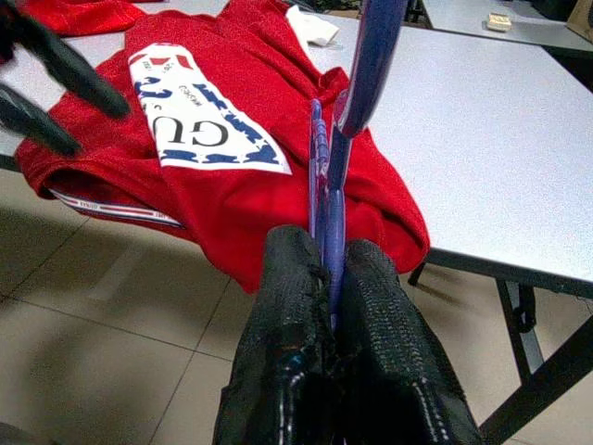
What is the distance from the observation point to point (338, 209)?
9.2cm

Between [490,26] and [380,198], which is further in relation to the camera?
[490,26]

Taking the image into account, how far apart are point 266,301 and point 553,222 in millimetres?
329

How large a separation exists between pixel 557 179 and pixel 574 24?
0.806 m

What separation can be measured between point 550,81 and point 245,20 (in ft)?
1.601

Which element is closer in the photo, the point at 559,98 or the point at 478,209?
the point at 478,209

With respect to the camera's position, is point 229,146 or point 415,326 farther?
point 229,146

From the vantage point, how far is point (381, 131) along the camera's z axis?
0.413m

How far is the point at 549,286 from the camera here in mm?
271

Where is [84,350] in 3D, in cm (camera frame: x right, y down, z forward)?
(-50.6, 31.1, 89.3)

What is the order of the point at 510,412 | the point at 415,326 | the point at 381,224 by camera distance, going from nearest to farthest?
the point at 415,326, the point at 381,224, the point at 510,412

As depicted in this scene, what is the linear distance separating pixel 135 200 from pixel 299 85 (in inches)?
7.93

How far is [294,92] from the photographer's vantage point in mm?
365

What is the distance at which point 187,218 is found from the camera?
267mm

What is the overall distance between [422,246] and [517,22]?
3.100 ft

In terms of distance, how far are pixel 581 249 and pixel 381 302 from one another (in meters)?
0.301

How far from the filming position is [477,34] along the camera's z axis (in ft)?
2.605

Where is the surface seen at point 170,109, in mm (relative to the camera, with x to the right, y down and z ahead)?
(-111, -98, 328)

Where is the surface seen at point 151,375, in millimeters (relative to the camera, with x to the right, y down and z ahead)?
(-333, 357, 860)

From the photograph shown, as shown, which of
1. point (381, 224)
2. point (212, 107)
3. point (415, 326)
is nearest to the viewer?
point (415, 326)

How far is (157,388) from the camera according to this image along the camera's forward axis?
84.0 centimetres

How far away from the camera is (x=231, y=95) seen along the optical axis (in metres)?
0.353

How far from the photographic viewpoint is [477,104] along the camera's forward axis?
49.2 centimetres
